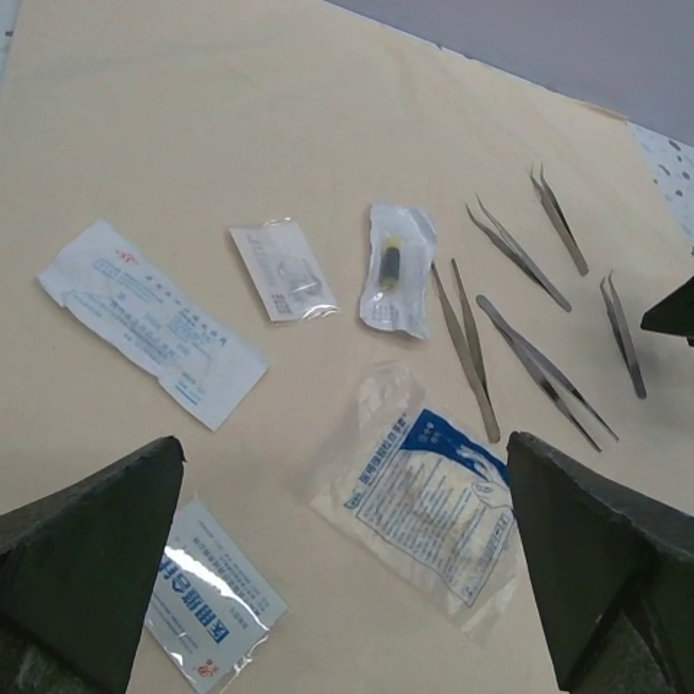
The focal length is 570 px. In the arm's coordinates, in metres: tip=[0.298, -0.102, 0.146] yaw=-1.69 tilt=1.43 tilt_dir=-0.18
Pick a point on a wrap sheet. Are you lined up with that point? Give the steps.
Wrap sheet: at (185, 119)
Spot straight below the gripper: (235, 553)
Gap right in the picture ≈ -0.070 m
Gap up in the picture ≈ 0.263 m
Picture right, in the arm's axes = (cos(yaw), sin(yaw)) = (cos(-1.69), sin(-1.69)) = (-0.119, -0.993)
Picture up, in the arm's axes = (-sin(yaw), cos(yaw)) = (0.993, -0.119)
Move = gap right × picture right + gap up × picture up = -0.070 × (-0.119, -0.993) + 0.263 × (0.993, -0.119) = (0.269, 0.038) m
Target = tip + move = (0.298, -0.102) + (0.269, 0.038) = (0.567, -0.064) m
Distance to move = √(0.269² + 0.038²) = 0.272 m
Lined up (within 0.02 m)? 0.272 ≥ 0.02, so no
